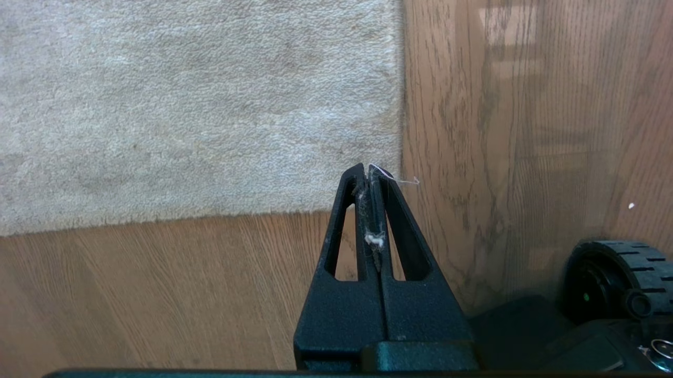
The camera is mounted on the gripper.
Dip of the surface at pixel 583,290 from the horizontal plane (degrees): 85°
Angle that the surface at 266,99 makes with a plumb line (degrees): 88°
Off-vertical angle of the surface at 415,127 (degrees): 90°
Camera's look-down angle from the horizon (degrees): 67°
